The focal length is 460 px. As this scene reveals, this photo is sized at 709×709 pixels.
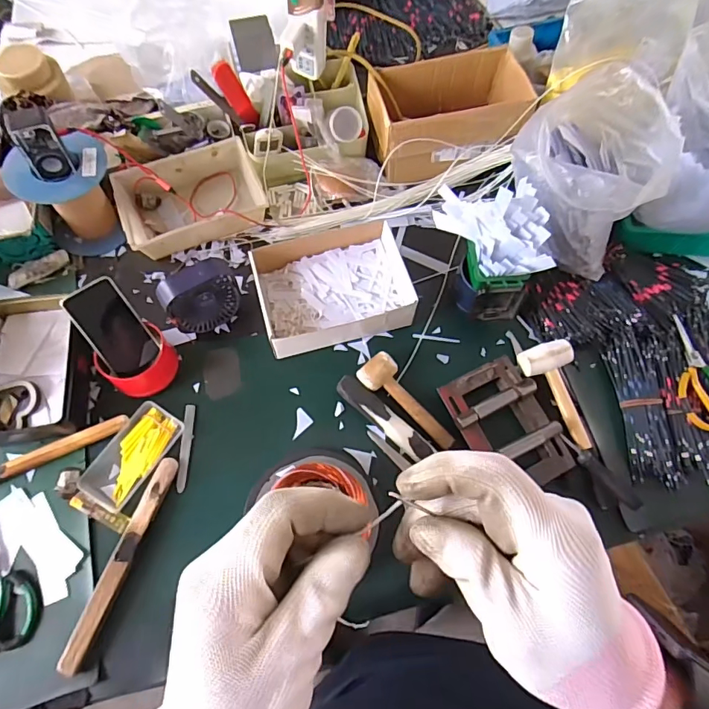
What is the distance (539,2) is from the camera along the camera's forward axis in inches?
42.88

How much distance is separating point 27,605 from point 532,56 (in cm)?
125.9

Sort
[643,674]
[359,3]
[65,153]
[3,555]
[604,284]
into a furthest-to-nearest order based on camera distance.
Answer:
[359,3], [604,284], [65,153], [3,555], [643,674]

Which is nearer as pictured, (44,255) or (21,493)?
(21,493)

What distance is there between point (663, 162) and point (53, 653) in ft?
3.60

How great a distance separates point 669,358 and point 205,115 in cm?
96.1

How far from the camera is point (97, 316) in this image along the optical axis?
694mm

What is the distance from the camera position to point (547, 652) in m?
0.19

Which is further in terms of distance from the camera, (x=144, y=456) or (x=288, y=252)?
(x=288, y=252)

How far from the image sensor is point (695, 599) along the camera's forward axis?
1.27 meters

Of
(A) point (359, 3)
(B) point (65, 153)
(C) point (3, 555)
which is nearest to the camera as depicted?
(C) point (3, 555)

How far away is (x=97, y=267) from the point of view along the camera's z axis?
2.740 feet

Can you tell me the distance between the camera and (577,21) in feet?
2.48

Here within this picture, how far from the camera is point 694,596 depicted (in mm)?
1268

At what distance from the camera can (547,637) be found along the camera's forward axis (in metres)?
0.19

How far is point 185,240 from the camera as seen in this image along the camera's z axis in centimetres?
83.5

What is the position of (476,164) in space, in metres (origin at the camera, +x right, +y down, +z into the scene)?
(0.233, -0.364, 0.882)

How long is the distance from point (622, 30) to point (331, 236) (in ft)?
1.93

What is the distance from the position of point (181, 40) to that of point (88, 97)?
10.13 inches

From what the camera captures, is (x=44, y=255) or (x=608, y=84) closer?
(x=608, y=84)

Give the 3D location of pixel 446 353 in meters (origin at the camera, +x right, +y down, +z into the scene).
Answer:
(0.156, -0.002, 0.784)

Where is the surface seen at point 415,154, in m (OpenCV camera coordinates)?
(0.114, -0.376, 0.867)

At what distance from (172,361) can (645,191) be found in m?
0.75
